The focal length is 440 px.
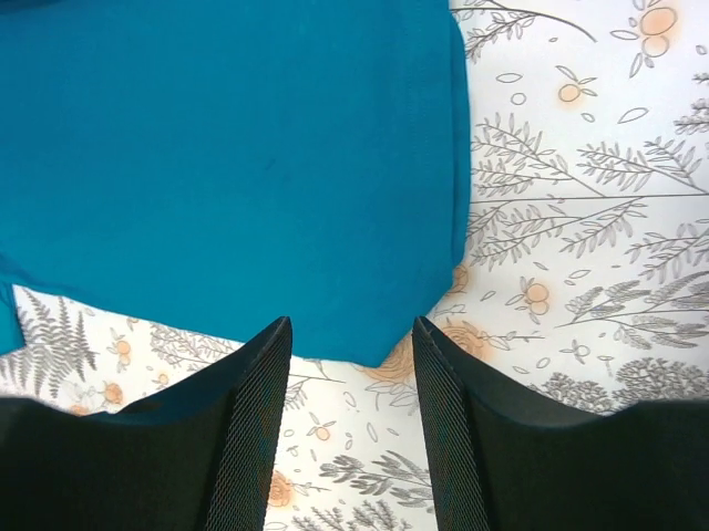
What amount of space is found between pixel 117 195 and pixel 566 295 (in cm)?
29.9

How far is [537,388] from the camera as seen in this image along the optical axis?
0.754 feet

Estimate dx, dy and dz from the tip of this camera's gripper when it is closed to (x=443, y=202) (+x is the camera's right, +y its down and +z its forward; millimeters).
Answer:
(48, -55, 81)

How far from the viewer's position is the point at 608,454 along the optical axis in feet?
0.131

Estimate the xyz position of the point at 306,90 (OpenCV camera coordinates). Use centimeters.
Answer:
(-2.8, -10.2, 24.6)

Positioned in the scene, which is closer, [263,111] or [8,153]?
[263,111]

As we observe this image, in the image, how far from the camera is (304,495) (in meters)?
0.296

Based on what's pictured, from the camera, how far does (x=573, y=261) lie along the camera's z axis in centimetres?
21.4

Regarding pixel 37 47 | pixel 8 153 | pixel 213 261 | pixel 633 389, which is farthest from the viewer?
pixel 8 153

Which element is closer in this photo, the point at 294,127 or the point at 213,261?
the point at 294,127

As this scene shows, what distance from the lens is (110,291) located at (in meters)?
0.328

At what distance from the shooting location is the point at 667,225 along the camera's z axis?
19.7 cm

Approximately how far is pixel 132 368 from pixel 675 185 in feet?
1.199

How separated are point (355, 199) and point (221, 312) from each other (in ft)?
0.403

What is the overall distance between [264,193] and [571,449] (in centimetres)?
24.4

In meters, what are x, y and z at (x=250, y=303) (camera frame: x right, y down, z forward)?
(-0.068, 0.022, 0.285)

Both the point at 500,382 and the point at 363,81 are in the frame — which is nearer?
the point at 500,382

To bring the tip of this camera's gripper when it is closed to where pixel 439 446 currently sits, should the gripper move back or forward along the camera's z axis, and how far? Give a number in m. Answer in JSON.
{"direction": "back", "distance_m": 0.046}

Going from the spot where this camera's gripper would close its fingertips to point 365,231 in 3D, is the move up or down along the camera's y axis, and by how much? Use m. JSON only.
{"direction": "up", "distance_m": 0.041}

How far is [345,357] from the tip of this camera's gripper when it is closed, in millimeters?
122

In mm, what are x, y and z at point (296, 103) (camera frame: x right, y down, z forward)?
(-34, -96, 249)

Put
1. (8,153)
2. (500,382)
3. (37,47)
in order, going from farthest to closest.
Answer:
(8,153) > (37,47) > (500,382)

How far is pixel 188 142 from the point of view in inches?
11.05

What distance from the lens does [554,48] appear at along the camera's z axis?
201 millimetres

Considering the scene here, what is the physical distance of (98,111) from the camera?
0.303 meters

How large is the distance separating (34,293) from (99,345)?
0.258 ft

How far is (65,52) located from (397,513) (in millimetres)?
386
